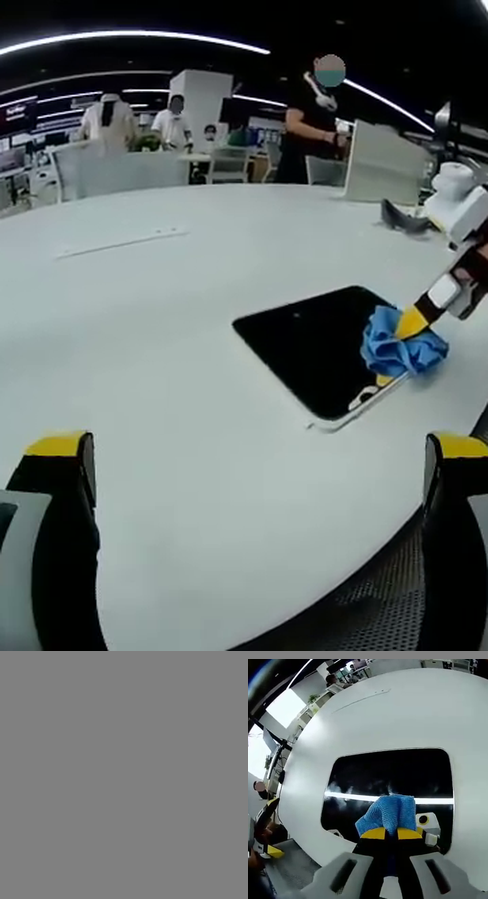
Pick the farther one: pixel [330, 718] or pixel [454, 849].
pixel [330, 718]
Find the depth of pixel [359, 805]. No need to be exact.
164 millimeters
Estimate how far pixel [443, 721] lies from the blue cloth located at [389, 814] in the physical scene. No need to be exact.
213 millimeters
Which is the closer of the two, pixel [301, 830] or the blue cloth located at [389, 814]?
the blue cloth located at [389, 814]
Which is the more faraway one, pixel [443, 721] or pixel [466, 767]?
pixel [443, 721]
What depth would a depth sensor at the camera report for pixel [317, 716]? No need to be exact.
638 millimeters
